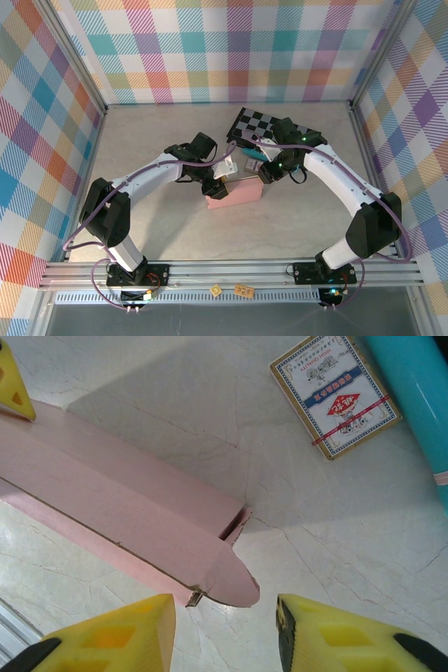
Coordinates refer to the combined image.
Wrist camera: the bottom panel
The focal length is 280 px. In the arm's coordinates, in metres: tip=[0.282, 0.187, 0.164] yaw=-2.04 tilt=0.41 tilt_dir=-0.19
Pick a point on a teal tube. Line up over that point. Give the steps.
Teal tube: at (413, 406)
Where the gripper would land: (229, 592)
Offset right in the picture ≈ 0.118 m
Offset up in the picture ≈ 0.095 m
Picture right, in the arm's axes = (cos(yaw), sin(yaw)) = (cos(-2.04), sin(-2.04)) = (-0.452, -0.892)
Picture up, in the arm's axes = (-sin(yaw), cos(yaw)) = (0.892, -0.452)
Move = offset right × picture right + offset up × picture up = 0.118 × (-0.452, -0.892) + 0.095 × (0.892, -0.452) = (0.031, -0.148) m
New position = tip + move = (0.282, 0.187) + (0.031, -0.148) = (0.313, 0.039) m
Length of the move = √(0.031² + (-0.148)²) = 0.151 m
Lined up already (within 0.02 m)? 0.151 ≥ 0.02, so no
